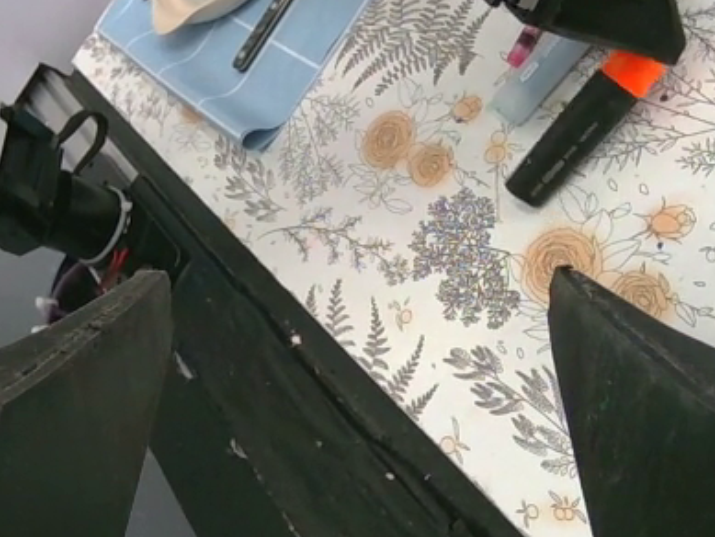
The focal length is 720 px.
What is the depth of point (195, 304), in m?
0.512
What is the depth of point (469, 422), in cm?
35.2
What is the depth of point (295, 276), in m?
0.459
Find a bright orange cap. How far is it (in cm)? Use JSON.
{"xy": [631, 70], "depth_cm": 33.7}
